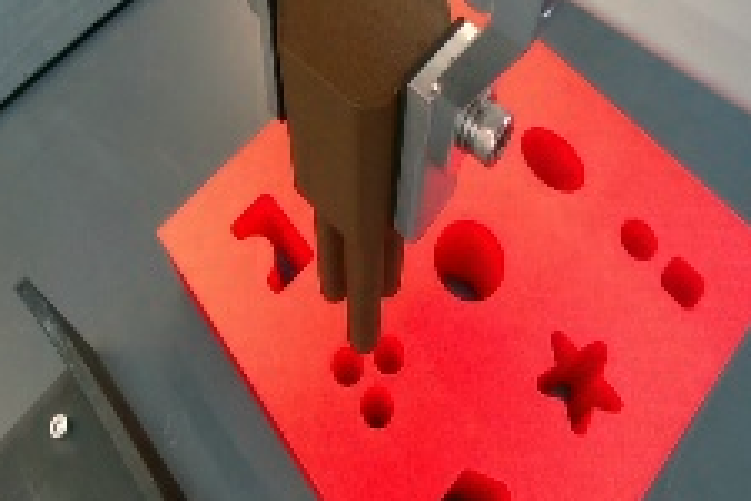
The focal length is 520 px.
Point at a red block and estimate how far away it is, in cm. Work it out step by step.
Position in the image: (605, 292)
Endpoints: (300, 464), (711, 196)
Size in pixels = √((711 - 300)² + (464 - 196)²) = 491 px
True size ≈ 23.3 cm
Depth = focal length · true size / size in pixels = 520 · 23.3 / 491 = 24.7 cm
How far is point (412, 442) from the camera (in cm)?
23.0
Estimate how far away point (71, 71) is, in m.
0.385
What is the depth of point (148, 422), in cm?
28.8
